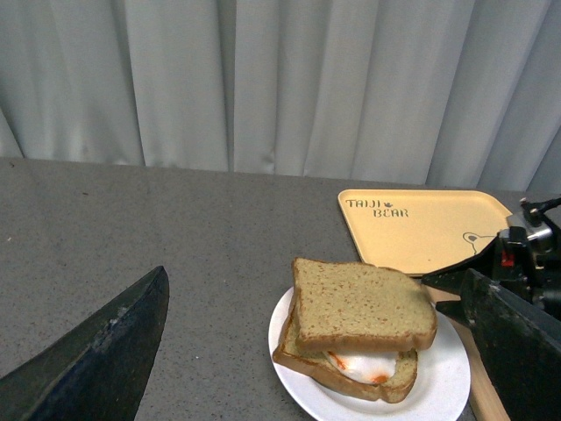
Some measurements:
Work out how far the gripper fingertips are from the plate at x=439, y=394. In millimeters, please. Roughly is fine. Number only.
302
